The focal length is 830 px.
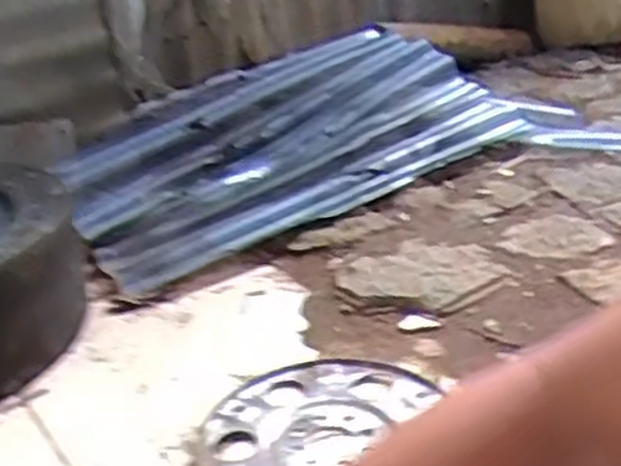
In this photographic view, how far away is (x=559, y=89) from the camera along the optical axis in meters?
1.758

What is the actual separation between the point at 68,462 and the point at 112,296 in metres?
0.334

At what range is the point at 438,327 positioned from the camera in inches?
41.41

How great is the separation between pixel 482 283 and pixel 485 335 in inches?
4.24

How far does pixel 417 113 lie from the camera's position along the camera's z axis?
4.940ft

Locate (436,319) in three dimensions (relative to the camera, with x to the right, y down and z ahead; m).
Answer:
(0.162, 0.110, 1.060)

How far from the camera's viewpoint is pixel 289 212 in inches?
51.69

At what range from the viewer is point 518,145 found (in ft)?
4.850

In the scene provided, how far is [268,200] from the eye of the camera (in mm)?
1360

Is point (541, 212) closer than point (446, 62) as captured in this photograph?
Yes

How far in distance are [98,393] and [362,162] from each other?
2.093ft

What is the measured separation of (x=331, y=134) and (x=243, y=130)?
158 mm

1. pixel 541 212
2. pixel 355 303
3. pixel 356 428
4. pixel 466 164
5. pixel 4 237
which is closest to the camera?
pixel 356 428

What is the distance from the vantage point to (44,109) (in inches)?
52.41

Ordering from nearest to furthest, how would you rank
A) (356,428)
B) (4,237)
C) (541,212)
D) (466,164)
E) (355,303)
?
(356,428) < (4,237) < (355,303) < (541,212) < (466,164)

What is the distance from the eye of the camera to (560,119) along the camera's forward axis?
1.557 m

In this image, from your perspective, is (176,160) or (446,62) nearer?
(176,160)

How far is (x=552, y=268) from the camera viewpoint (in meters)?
1.140

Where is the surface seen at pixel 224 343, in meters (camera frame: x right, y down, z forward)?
(-0.108, 0.140, 1.050)

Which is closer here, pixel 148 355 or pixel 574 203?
pixel 148 355

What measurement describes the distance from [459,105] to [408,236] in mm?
374

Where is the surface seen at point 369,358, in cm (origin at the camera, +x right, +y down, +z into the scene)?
(7.3, 15.4, 101.5)

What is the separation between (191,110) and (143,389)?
0.600m
